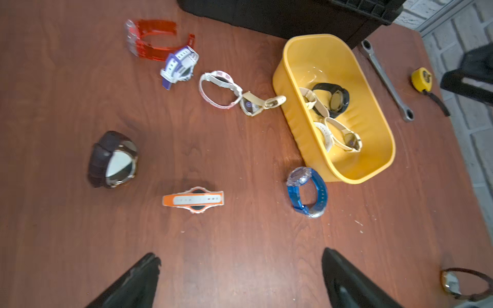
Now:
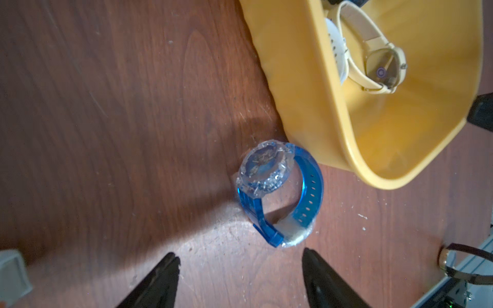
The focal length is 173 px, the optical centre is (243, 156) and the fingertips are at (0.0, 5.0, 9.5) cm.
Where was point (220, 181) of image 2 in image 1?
[279, 184]
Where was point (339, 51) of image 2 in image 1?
[327, 134]
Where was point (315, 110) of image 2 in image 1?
[318, 154]
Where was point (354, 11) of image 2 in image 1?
[332, 119]
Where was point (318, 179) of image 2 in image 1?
[324, 186]
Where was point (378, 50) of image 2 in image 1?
[347, 134]
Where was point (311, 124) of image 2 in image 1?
[317, 160]
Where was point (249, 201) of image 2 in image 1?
[293, 190]
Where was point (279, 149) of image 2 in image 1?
[304, 168]
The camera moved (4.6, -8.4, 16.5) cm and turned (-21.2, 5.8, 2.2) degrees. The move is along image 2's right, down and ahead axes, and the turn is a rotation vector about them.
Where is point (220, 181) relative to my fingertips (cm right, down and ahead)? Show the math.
Same point in image 1: (279, 184)
Lens distortion: small
With the camera's turn undone = (279, 184) rotated by (21.2, -5.8, -2.2) degrees = (261, 118)
Parallax in y = 118 − 181 = -63 px
Pixels from centre = 118 − 156 = -38 px
Depth = (focal length × move down − pixels from centre × move ahead) / parallax = (173 × (-8.4) − (-38) × 16.5) / (-63) = (-1453.2 − (-627)) / (-63) = -826.2 / (-63) = 13.1 cm
Right of the camera = (x − centre x) × depth / focal length = (220 − 243) × 13.1 / 173 = -1.7 cm
Down from the camera = (y − centre y) × depth / focal length = (181 − 156) × 13.1 / 173 = 1.9 cm
Offset = (right, down, depth) − fingertips = (-1.7, 1.9, 13.1) − (0.0, 5.0, 9.5) = (-1.7, -3.1, 3.6) cm
Between the fingers? no
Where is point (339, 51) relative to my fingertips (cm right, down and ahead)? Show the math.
Same point in image 1: (327, 134)
Lens distortion: small
With the camera's turn undone = (327, 134) rotated by (21.2, -5.8, -2.2) degrees = (313, 62)
Parallax in x = 313 − 339 = -26 px
Pixels from centre = 313 − 243 = 70 px
Depth = (focal length × move right − pixels from centre × move ahead) / parallax = (173 × 4.6 − 70 × 16.5) / (-26) = (795.8 − 1155) / (-26) = -359.2 / (-26) = 13.8 cm
Right of the camera ≈ 7.7 cm
Down from the camera ≈ -7.9 cm
Offset = (right, down, depth) − fingertips = (7.7, -7.9, 13.8) − (0.0, 5.0, 9.5) = (7.7, -12.9, 4.3) cm
Between the fingers? no
